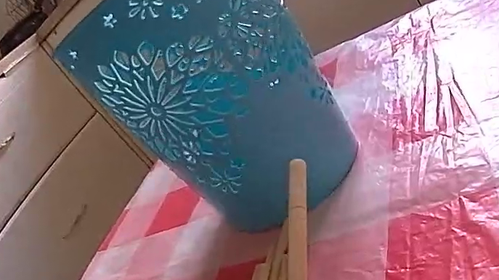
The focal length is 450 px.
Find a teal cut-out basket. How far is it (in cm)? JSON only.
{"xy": [195, 54], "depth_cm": 19.8}
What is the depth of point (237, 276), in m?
0.254
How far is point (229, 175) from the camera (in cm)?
24.2
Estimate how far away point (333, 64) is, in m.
0.404
